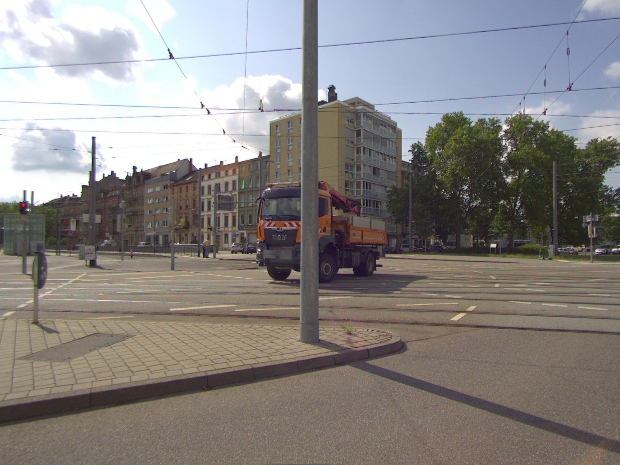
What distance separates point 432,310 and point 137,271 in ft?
44.5

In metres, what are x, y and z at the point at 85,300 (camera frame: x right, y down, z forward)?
(-5.19, 1.50, 8.71)

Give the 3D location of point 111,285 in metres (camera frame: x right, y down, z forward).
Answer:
(-6.28, 1.59, 11.91)

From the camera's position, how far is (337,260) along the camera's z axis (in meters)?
14.4

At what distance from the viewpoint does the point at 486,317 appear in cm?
719

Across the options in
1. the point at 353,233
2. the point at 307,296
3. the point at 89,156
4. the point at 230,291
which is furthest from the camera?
the point at 89,156

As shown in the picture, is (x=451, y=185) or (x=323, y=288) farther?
(x=451, y=185)

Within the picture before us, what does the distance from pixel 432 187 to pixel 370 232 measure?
167 ft

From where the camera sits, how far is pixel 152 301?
869 cm

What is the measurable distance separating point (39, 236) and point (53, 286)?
1449 inches

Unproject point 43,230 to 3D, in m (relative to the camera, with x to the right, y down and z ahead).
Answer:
(-29.13, -0.18, 41.18)

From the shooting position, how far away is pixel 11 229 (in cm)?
3895

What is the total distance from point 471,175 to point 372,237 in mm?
38676

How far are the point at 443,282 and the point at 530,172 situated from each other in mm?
52073

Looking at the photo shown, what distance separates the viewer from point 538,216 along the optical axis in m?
55.3

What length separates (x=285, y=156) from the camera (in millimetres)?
66537

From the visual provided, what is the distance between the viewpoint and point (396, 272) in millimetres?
17534

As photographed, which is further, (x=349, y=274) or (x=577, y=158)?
(x=577, y=158)

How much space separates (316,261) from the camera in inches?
202

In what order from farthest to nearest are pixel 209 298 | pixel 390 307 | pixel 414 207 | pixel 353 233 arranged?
pixel 414 207 → pixel 353 233 → pixel 209 298 → pixel 390 307

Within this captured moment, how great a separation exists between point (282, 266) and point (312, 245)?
10.3m

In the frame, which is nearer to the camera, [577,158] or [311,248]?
[311,248]

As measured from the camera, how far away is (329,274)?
14130 mm
